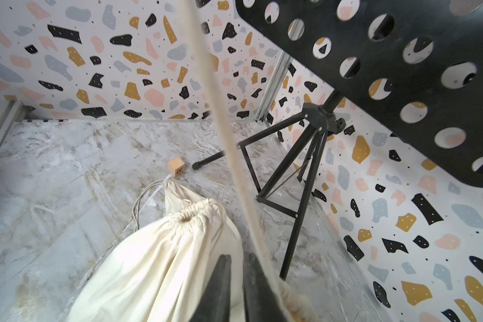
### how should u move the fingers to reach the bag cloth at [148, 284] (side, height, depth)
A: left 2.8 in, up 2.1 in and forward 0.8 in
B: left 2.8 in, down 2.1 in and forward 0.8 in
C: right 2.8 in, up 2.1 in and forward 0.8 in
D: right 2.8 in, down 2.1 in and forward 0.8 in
B: left 2.8 in, down 2.1 in and forward 0.8 in

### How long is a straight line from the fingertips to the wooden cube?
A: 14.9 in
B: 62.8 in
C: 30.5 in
A: 14.9 in

